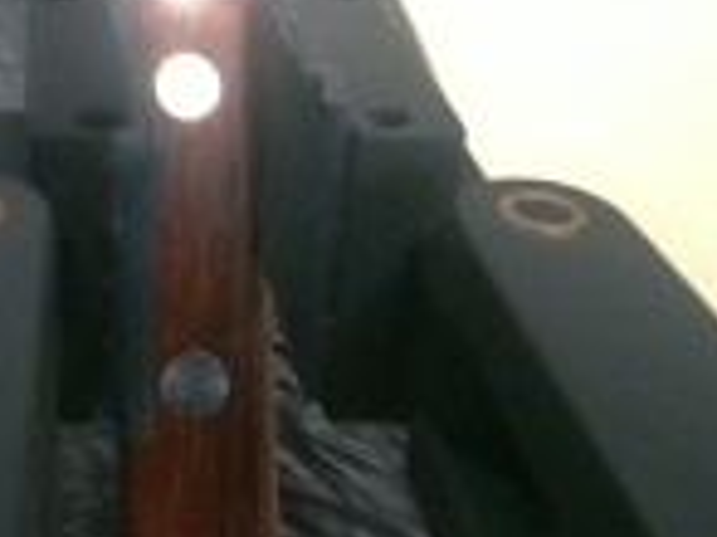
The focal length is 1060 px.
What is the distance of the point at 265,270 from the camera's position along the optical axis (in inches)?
3.94

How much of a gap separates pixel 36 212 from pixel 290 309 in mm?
27

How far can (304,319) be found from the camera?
0.093 m

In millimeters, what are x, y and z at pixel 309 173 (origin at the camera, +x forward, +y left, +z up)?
(90, 4, 8)

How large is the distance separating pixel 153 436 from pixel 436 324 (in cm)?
2.8

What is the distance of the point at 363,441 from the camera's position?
147 mm

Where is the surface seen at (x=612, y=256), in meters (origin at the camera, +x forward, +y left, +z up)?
(0.080, -0.017, 0.001)

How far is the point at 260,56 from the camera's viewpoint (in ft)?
0.329

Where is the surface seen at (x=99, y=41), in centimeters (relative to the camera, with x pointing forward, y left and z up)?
(9.1, 2.3, 2.0)

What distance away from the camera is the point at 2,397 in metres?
0.060

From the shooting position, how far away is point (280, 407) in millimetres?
142

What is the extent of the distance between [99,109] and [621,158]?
0.407 ft

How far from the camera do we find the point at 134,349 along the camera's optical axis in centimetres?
9.1

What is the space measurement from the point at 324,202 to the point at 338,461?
0.067 metres

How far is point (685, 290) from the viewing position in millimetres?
78

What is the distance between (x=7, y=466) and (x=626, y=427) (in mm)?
35

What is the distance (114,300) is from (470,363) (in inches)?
1.13

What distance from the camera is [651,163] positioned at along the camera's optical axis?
19.2cm
